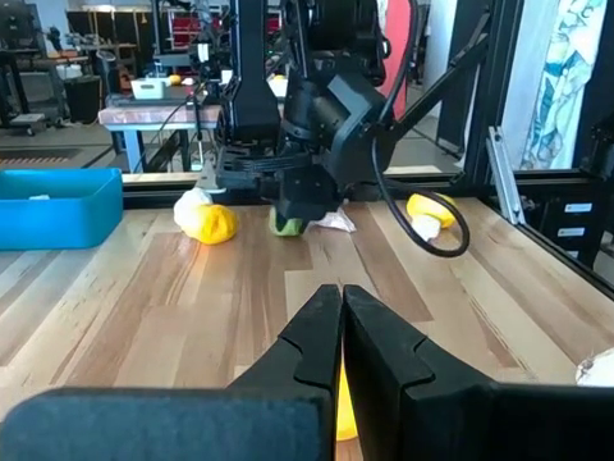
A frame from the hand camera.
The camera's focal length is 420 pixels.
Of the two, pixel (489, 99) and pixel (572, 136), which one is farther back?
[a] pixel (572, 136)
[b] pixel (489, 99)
a

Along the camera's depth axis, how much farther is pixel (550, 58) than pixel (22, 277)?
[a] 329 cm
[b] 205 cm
b

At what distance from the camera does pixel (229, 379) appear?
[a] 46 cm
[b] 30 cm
b

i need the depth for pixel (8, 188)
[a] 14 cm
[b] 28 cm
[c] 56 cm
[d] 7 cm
c

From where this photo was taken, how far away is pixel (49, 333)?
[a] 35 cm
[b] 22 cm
a

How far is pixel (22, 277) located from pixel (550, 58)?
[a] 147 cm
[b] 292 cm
b

